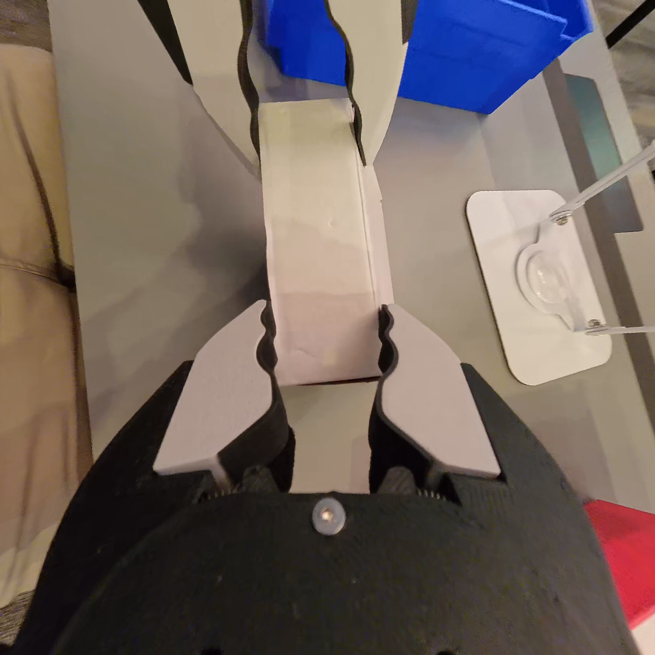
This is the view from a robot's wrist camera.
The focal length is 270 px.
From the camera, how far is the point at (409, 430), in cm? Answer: 6.9 cm.
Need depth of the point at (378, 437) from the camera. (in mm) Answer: 75 mm.
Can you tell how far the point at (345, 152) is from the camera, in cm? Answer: 14.5 cm.
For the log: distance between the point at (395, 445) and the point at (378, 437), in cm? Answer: 0.7 cm.
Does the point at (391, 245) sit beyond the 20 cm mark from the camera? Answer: Yes.
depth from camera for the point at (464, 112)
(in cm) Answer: 34.0 cm.
